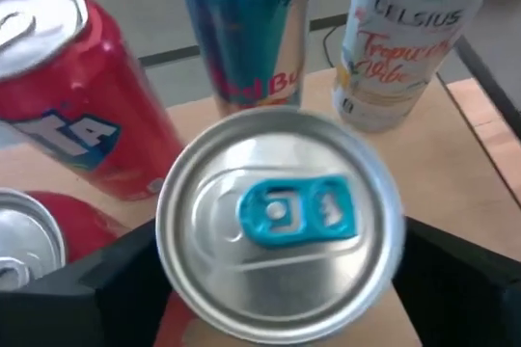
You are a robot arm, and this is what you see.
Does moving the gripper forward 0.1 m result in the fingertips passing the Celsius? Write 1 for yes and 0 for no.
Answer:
1
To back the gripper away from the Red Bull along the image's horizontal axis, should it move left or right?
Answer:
right
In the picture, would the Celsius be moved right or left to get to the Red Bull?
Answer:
left
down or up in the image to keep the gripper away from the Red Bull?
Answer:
down
